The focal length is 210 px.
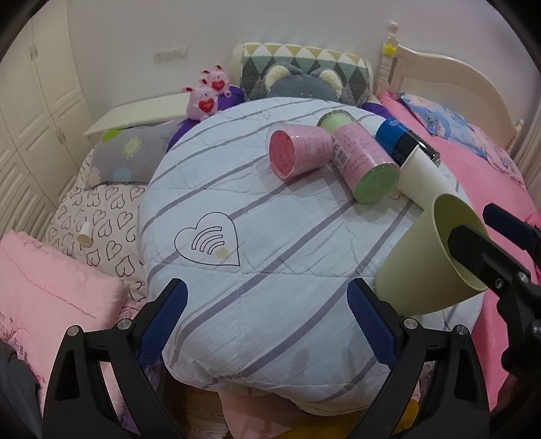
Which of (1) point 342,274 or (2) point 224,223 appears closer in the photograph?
(1) point 342,274

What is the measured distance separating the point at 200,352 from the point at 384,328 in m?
0.148

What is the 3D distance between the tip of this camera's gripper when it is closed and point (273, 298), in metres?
0.047

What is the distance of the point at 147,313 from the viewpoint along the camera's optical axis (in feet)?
0.243

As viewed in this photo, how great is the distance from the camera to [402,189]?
0.755ft

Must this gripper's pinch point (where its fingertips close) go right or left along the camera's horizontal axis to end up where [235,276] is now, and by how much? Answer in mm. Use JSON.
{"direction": "left", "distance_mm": 27}

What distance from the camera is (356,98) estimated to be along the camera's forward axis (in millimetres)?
852

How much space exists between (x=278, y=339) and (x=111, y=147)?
1.156m

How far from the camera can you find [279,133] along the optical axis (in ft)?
0.754

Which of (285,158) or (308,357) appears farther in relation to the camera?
(285,158)

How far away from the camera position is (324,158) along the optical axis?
0.799 ft

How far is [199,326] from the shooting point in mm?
153

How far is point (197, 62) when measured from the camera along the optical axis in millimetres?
949

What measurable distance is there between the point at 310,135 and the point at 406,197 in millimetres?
162

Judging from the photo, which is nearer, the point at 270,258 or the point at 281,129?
the point at 270,258

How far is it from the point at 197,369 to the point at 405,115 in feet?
4.085

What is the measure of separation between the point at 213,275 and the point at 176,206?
0.098 m

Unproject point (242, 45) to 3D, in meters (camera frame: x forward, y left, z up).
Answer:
(0.802, 0.123, 0.930)

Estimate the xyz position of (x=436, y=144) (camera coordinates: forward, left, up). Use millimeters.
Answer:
(658, -770, 351)

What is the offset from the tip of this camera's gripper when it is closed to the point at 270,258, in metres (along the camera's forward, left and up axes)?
(0.059, -0.004, 0.001)

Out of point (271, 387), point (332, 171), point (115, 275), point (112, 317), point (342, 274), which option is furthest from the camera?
point (115, 275)

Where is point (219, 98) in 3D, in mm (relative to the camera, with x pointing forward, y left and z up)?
(748, 195, 519)

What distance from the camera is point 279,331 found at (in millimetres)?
150

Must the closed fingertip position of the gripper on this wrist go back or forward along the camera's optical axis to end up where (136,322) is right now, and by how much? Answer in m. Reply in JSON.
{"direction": "back", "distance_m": 0.063}

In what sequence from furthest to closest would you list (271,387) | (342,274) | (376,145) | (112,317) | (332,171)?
(112,317) > (332,171) > (376,145) > (342,274) > (271,387)

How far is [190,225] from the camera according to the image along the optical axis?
0.682ft
